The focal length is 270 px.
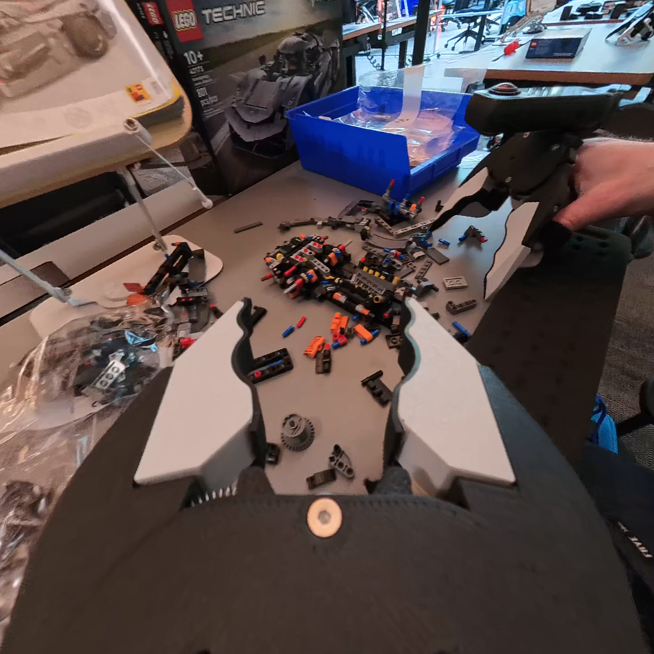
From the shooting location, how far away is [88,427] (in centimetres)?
22.1

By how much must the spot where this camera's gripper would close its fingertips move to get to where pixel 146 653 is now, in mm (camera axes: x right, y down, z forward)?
(-24, 58, -116)

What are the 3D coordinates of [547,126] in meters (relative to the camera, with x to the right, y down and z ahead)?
(0.189, -0.173, 0.236)

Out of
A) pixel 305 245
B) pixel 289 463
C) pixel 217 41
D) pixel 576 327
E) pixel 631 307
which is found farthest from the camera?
pixel 631 307

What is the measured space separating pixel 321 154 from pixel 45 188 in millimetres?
421

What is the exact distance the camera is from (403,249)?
14.82 inches

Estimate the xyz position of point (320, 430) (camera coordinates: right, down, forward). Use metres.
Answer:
(-0.006, 0.090, 0.239)

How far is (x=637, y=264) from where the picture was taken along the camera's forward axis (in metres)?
1.284

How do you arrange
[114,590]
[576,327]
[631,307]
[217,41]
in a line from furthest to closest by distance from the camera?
[631,307] → [217,41] → [576,327] → [114,590]

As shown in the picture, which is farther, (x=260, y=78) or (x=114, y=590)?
(x=260, y=78)

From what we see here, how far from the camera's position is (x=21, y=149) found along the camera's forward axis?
225mm

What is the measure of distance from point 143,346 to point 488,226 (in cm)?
47.1

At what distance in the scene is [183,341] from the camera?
27.8 centimetres

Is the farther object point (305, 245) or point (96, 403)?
point (305, 245)

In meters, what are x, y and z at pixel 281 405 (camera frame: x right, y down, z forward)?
(-0.042, 0.073, 0.256)

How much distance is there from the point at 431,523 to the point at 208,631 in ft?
0.121

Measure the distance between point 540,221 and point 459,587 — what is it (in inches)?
12.28

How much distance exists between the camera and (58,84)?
244 millimetres

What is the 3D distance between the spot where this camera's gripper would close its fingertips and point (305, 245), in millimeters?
228

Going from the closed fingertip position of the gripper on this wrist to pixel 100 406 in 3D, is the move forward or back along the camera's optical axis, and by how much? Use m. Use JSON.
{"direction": "forward", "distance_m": 0.106}

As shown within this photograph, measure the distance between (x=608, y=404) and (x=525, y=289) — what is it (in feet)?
3.232

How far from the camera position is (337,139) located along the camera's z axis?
47.2cm

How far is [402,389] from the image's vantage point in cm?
8.0

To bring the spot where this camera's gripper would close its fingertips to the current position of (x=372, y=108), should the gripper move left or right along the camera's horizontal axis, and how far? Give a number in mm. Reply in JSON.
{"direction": "right", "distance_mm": 96}

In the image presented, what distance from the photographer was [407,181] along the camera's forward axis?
425 millimetres

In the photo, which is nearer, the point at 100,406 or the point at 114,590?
the point at 114,590

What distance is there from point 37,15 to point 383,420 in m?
0.467
